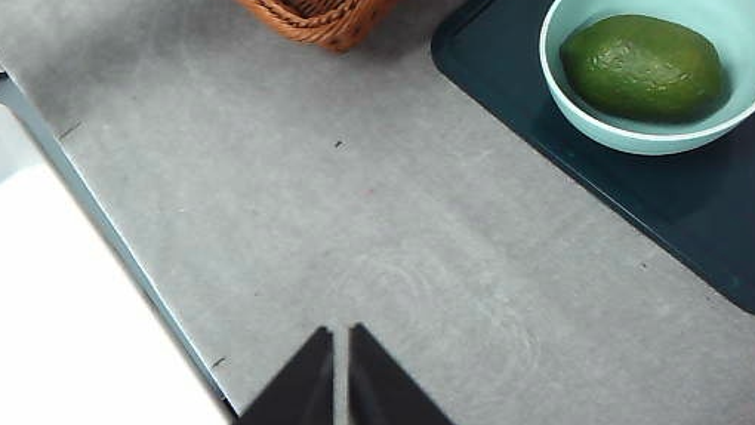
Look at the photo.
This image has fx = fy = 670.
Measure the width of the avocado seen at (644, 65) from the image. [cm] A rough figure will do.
6 centimeters
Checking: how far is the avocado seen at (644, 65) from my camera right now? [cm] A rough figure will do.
36 centimeters
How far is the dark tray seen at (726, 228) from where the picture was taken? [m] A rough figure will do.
0.36 meters
